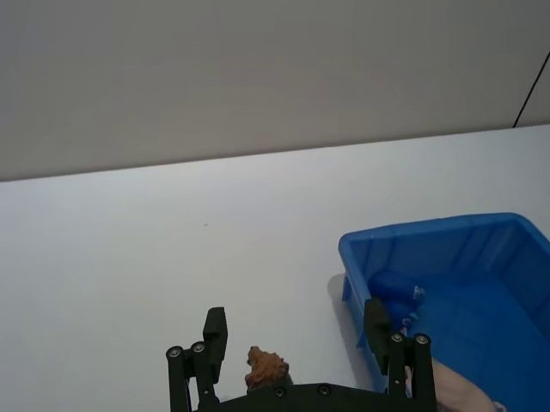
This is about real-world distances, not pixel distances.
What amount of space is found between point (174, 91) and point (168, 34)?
2.65 inches

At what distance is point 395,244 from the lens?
293 millimetres

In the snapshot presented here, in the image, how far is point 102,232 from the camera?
38.7 cm

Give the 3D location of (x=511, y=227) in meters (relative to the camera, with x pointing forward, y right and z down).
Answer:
(0.303, 0.212, 0.024)

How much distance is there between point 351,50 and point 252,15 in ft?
0.45

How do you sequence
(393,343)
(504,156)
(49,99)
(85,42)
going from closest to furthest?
(393,343)
(85,42)
(49,99)
(504,156)

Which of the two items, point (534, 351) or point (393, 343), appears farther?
point (534, 351)

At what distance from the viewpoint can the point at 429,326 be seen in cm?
29.4

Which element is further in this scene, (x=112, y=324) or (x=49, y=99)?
(x=49, y=99)

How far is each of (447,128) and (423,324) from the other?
0.37 metres

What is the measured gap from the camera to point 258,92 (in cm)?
44.9

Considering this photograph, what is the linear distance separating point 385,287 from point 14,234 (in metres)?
0.40

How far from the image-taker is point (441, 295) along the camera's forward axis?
12.47 inches

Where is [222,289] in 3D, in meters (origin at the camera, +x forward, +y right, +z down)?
(0.333, -0.053, 0.088)

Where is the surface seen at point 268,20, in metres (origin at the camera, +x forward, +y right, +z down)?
(0.395, -0.009, -0.212)

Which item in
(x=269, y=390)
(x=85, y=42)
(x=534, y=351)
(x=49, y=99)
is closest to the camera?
(x=269, y=390)

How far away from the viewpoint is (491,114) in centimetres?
55.0

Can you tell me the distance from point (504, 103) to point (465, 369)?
17.92 inches

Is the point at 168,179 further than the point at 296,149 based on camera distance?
No

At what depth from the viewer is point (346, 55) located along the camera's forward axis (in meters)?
0.44

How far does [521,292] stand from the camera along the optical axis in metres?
0.31

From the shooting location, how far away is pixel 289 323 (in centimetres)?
30.8

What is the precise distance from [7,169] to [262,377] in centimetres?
45.7
